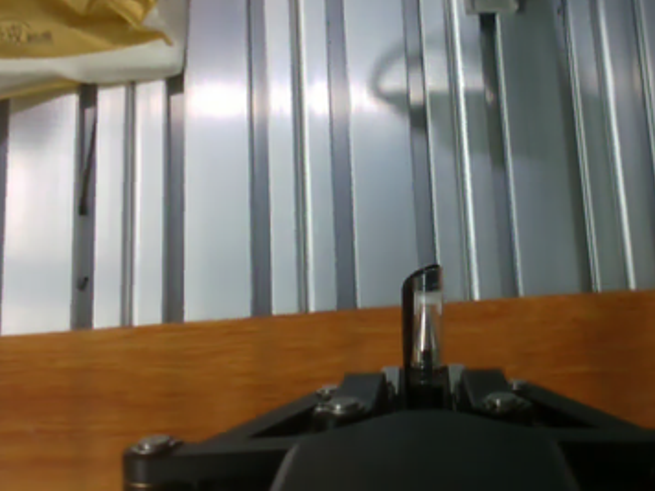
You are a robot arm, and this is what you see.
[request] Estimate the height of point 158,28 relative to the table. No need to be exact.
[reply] roughly 3 centimeters
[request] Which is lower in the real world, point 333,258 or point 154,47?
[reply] point 333,258
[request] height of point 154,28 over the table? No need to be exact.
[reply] roughly 3 centimeters
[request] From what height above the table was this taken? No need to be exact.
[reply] roughly 40 centimeters
